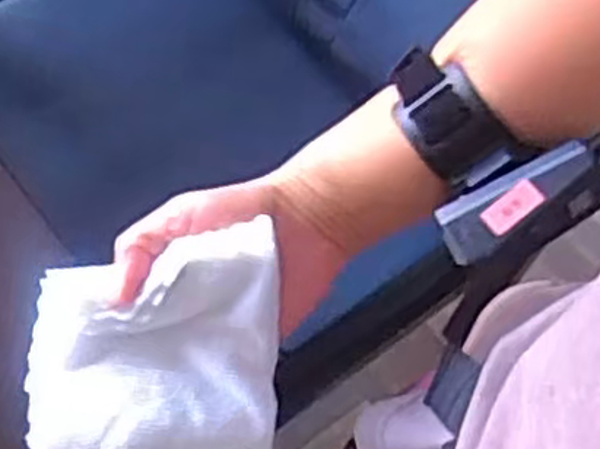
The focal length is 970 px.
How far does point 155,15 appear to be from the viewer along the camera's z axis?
0.977 meters

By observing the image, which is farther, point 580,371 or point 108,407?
point 108,407

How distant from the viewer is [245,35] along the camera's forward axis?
98.5 centimetres

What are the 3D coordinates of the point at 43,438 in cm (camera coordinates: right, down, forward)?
(-11.5, 9.6, 42.9)

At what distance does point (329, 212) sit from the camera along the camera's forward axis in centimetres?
45.6

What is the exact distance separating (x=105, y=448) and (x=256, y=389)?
7.6cm

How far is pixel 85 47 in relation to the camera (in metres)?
0.962

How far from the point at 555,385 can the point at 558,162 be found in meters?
0.151

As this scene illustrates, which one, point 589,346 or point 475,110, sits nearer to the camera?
point 589,346

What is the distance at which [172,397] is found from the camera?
452 millimetres

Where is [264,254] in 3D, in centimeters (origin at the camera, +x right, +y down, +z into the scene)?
(-1.6, 1.3, 43.1)

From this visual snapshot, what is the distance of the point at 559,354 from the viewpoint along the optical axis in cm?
29.2

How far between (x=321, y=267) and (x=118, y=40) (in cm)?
57.1

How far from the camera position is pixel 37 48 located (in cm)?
95.3

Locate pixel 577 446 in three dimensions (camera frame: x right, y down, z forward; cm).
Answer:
(7.4, 6.0, 26.8)

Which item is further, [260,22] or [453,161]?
[260,22]

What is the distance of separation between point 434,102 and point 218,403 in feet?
0.558

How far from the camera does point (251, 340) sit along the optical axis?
458mm

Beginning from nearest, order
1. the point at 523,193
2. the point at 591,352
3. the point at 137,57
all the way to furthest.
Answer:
the point at 591,352, the point at 523,193, the point at 137,57

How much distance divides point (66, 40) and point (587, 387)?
0.792 m

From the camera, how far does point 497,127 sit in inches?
16.75

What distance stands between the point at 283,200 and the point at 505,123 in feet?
0.341

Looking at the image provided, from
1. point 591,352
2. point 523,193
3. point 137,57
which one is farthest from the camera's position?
point 137,57
